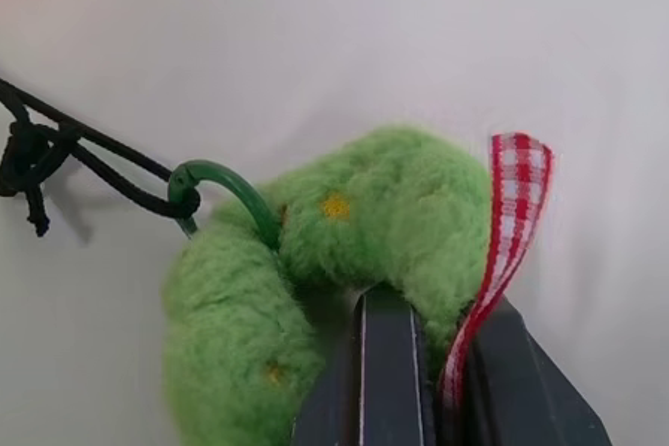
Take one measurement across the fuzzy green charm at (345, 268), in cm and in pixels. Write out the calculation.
Actual span ≈ 5.9 cm
Opposite edges: (181, 431), (463, 152)
Span in pixels = √((463 - 181)² + (431 - 152)²) = 397 px
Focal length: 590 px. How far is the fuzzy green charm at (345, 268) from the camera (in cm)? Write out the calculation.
Depth = focal length × actual span / span in pixels = 590 × 5.9 / 397 = 8.8 cm
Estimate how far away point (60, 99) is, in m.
0.126
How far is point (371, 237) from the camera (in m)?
0.090
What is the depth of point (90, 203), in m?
0.117
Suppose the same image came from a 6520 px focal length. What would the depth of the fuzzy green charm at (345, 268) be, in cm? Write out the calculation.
Depth = focal length × actual span / span in pixels = 6520 × 5.9 / 397 = 96.9 cm
